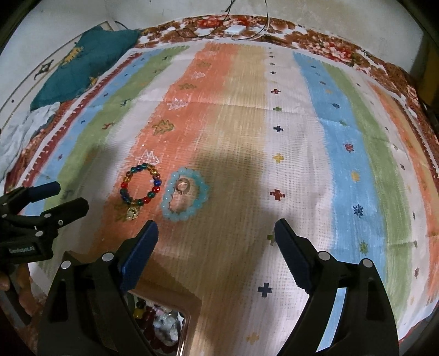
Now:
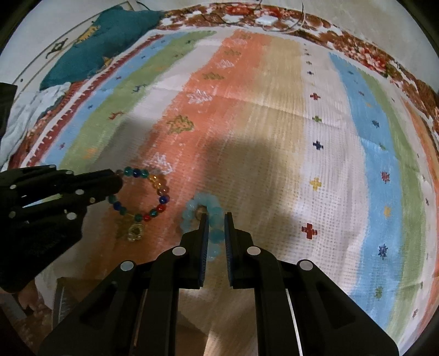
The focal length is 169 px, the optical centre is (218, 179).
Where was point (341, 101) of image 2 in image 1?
[301, 92]
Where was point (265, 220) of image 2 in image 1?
[237, 188]
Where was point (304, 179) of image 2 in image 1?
[268, 156]
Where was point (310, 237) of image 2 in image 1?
[279, 199]
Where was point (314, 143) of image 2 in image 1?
[275, 127]
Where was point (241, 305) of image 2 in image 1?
[227, 262]
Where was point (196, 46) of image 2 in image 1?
[172, 62]
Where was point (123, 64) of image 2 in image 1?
[108, 82]
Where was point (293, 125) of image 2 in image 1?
[256, 116]
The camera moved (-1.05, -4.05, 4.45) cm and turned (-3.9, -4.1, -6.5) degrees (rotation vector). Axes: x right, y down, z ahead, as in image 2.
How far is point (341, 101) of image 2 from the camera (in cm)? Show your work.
Same point in image 1: (301, 92)
Lens distortion: too large to triangulate
Depth ~ 23.8 cm
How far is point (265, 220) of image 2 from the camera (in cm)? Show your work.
Same point in image 1: (237, 188)
Lens distortion: small
With the camera's turn undone = (237, 188) rotated by (3.9, 4.1, 6.5) degrees = (249, 179)
Disparity in y = 179 - 220 = -41 px
Pixels from centre = 179 - 179 = 0 px
Depth = (focal length * move down - pixels from centre * move ahead) / disparity = (169 * (-4.05) - 0 * 4.45) / (-41) = (-684.45 - 0) / (-41) = -684.45 / (-41) = 16.7 cm
